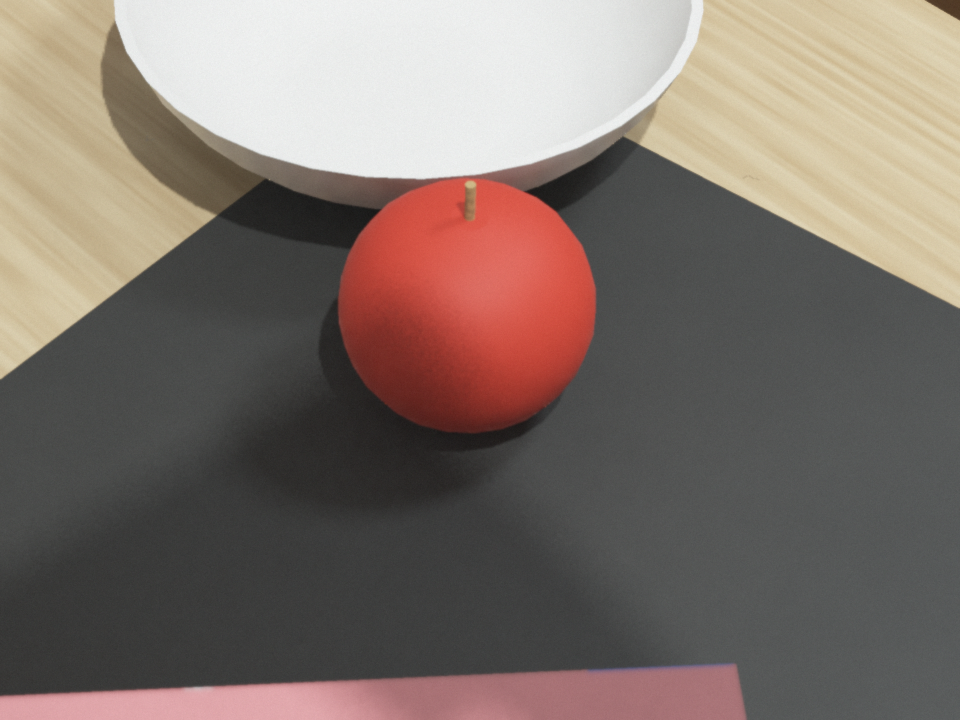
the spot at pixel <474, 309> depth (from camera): 0.513 m
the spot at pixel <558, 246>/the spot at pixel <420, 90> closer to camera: the spot at pixel <558, 246>
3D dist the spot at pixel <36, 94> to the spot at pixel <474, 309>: 0.189 m
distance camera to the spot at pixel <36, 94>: 0.640 m
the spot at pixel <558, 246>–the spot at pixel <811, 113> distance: 0.145 m
